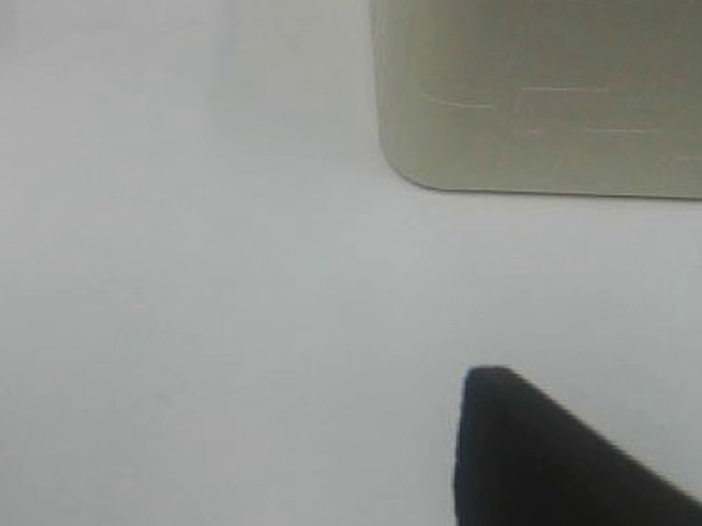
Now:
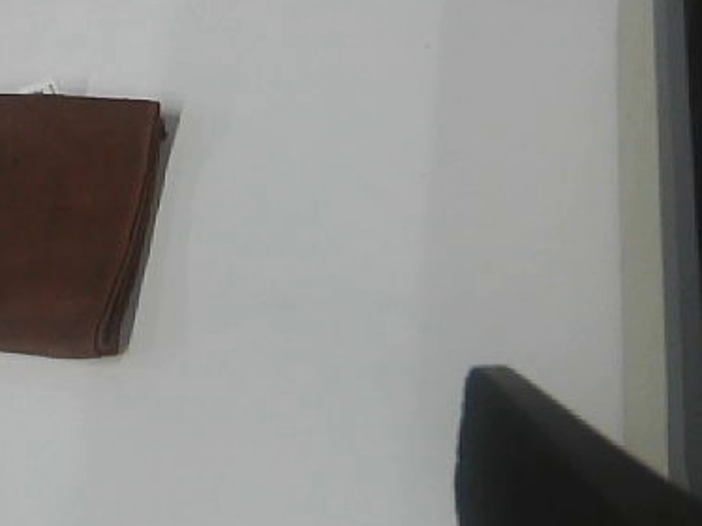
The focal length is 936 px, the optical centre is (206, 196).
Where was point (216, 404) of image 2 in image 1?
[43, 88]
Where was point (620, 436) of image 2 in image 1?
[371, 91]
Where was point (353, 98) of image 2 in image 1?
out of view
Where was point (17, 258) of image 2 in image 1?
out of view
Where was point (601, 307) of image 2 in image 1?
[355, 20]
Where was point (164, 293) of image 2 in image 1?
out of view
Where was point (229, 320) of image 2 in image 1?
[56, 36]
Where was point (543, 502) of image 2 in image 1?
on the gripper
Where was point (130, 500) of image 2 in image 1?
out of view
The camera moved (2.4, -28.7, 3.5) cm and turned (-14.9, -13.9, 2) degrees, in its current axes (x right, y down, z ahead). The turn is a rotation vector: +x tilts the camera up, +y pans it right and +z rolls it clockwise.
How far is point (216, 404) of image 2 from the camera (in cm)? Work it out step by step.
Same point in image 1: (43, 88)
Lens distortion: small
With the camera's turn undone = (43, 88) rotated by (14.9, 13.9, -2) degrees = (262, -168)
Shift in y = -168 − 404 = -572 px
Pixels from centre = -168 − 196 = -364 px
Depth = (focal length × move down − pixels from centre × move ahead) ÷ shift = (936 × (-28.7) − (-364) × 3.5) ÷ (-572) = (-26863.2 − (-1274)) ÷ (-572) = -25589.2 ÷ (-572) = 44.7 cm
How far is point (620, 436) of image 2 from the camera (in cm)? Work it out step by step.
Same point in image 1: (371, 91)
Lens distortion: small
With the camera's turn undone = (371, 91) rotated by (14.9, 13.9, -2) degrees = (634, -201)
Shift in y = -201 − 436 = -637 px
Pixels from centre = -201 − 196 = -397 px
Depth = (focal length × move down − pixels from centre × move ahead) ÷ shift = (936 × (-28.7) − (-397) × 3.5) ÷ (-637) = (-26863.2 − (-1389.5)) ÷ (-637) = -25473.7 ÷ (-637) = 40.0 cm
